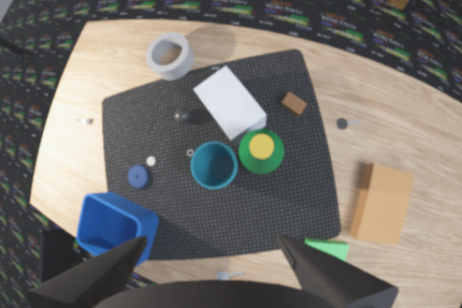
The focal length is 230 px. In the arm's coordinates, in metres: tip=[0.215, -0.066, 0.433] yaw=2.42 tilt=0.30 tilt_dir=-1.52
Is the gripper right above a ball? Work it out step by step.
Ball: at (182, 116)
Going straight down, the gripper lands at: (246, 195)
Gap right in the picture ≈ -0.125 m
Gap up in the picture ≈ 0.163 m
Picture right, in the arm's axes = (cos(yaw), sin(yaw)) = (cos(2.42), sin(2.42)) = (-0.751, 0.661)
Picture up, in the arm's axes = (-sin(yaw), cos(yaw)) = (-0.661, -0.751)
Move = gap right * picture right + gap up * picture up = -0.125 * (-0.751, 0.661) + 0.163 * (-0.661, -0.751) = (-0.014, -0.205) m
Goal = tip + move = (0.215, -0.066) + (-0.014, -0.205) = (0.201, -0.271) m
Distance to move = sqrt((-0.014)^2 + (-0.205)^2) = 0.205 m
Lined up (within 0.02 m)? 0.205 >= 0.02, so no
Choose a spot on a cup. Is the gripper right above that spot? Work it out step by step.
Cup: at (213, 165)
Going straight down, the gripper lands at: (246, 195)
Gap right in the picture ≈ -0.066 m
Gap up in the picture ≈ 0.063 m
Picture right, in the arm's axes = (cos(yaw), sin(yaw)) = (cos(2.42), sin(2.42)) = (-0.751, 0.661)
Picture up, in the arm's axes = (-sin(yaw), cos(yaw)) = (-0.661, -0.751)
Move = gap right * picture right + gap up * picture up = -0.066 * (-0.751, 0.661) + 0.063 * (-0.661, -0.751) = (0.008, -0.091) m
Goal = tip + move = (0.215, -0.066) + (0.008, -0.091) = (0.223, -0.157) m
Distance to move = sqrt(0.008^2 + (-0.091)^2) = 0.091 m
Lined up (within 0.02 m)? 0.091 >= 0.02, so no
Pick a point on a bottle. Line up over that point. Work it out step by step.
Bottle: at (261, 151)
Going straight down, the gripper lands at: (246, 195)
Gap right in the picture ≈ 0.030 m
Gap up in the picture ≈ 0.069 m
Picture right, in the arm's axes = (cos(yaw), sin(yaw)) = (cos(2.42), sin(2.42)) = (-0.751, 0.661)
Picture up, in the arm's axes = (-sin(yaw), cos(yaw)) = (-0.661, -0.751)
Move = gap right * picture right + gap up * picture up = 0.030 * (-0.751, 0.661) + 0.069 * (-0.661, -0.751) = (-0.068, -0.032) m
Goal = tip + move = (0.215, -0.066) + (-0.068, -0.032) = (0.147, -0.098) m
Distance to move = sqrt((-0.068)^2 + (-0.032)^2) = 0.075 m
Lined up before the move (within 0.02 m)? 0.075 >= 0.02, so no
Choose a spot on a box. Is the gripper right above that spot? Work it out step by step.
Box: at (231, 105)
Going straight down, the gripper lands at: (246, 195)
Gap right in the picture ≈ -0.017 m
Gap up in the picture ≈ 0.162 m
Picture right, in the arm's axes = (cos(yaw), sin(yaw)) = (cos(2.42), sin(2.42)) = (-0.751, 0.661)
Picture up, in the arm's axes = (-sin(yaw), cos(yaw)) = (-0.661, -0.751)
Move = gap right * picture right + gap up * picture up = -0.017 * (-0.751, 0.661) + 0.162 * (-0.661, -0.751) = (-0.094, -0.133) m
Goal = tip + move = (0.215, -0.066) + (-0.094, -0.133) = (0.121, -0.199) m
Distance to move = sqrt((-0.094)^2 + (-0.133)^2) = 0.163 m
Lined up (within 0.02 m)? 0.163 >= 0.02, so no
